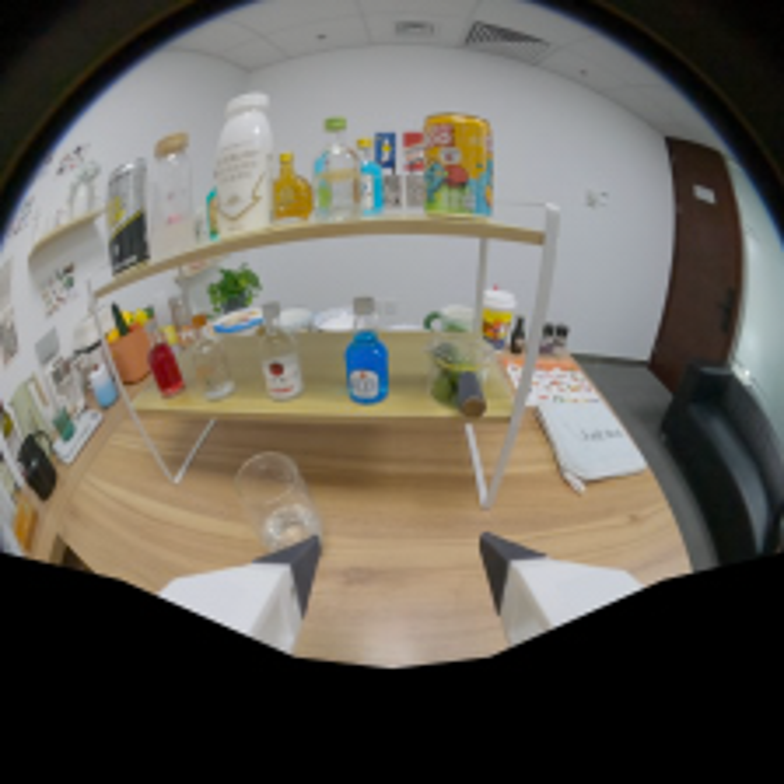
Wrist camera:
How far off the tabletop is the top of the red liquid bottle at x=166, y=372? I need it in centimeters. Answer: 23.9 cm
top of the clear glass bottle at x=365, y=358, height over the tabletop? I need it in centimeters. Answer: 25.2 cm
